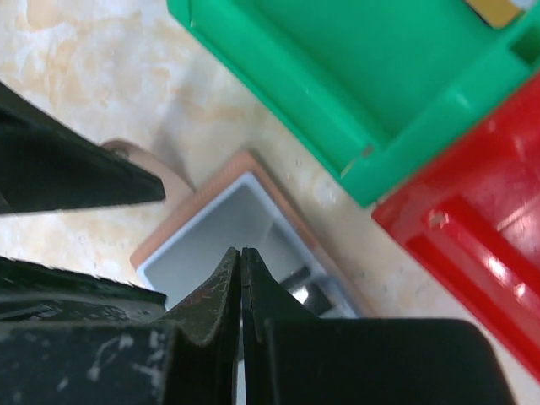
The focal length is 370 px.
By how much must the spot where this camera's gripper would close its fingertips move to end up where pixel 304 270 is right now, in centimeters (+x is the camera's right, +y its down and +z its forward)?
(2.7, 1.2, 3.2)

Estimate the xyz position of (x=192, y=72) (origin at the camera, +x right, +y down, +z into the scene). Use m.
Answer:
(-0.041, -0.069, 0.191)

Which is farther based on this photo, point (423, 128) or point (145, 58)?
point (145, 58)

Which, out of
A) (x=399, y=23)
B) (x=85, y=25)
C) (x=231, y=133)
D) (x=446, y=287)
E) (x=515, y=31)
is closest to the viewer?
(x=515, y=31)

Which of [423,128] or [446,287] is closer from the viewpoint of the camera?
[423,128]

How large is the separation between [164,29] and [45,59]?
9.6cm

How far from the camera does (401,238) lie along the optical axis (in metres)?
0.129

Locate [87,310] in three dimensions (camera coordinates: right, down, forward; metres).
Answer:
(-0.058, 0.034, 0.113)

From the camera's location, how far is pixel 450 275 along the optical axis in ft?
0.405

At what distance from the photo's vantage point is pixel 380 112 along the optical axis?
0.158m

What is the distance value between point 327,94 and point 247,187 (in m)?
0.075

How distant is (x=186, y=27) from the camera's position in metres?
0.151

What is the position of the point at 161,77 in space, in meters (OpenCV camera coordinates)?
(-0.060, -0.069, 0.199)

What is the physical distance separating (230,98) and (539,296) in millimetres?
149

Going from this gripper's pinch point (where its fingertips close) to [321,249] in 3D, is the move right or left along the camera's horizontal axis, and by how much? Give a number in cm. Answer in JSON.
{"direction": "right", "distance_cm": 3.5}

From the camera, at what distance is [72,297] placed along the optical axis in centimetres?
10.6

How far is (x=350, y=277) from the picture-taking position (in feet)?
0.571

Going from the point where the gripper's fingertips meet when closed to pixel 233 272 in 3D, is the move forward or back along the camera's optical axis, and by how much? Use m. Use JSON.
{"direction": "back", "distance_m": 0.038}

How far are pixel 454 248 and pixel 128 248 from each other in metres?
0.181

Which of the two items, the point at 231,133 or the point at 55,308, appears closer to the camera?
the point at 55,308

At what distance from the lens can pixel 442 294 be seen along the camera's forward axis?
6.31 inches

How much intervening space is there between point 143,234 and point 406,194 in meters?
0.158

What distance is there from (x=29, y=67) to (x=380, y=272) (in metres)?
0.253

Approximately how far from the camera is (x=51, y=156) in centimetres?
14.1

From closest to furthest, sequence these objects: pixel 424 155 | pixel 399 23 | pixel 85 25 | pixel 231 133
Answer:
pixel 424 155 → pixel 399 23 → pixel 231 133 → pixel 85 25

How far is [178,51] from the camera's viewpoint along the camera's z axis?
19.3 centimetres

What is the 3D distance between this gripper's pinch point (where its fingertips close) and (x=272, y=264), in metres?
0.042
